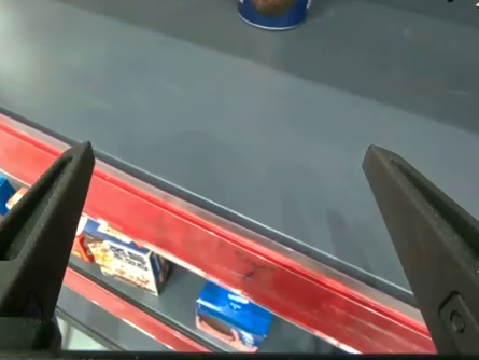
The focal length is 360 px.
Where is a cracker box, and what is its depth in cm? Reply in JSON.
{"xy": [233, 318], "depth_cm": 44.6}
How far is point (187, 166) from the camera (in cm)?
24.4
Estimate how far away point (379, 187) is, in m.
0.115
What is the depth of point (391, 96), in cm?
29.1
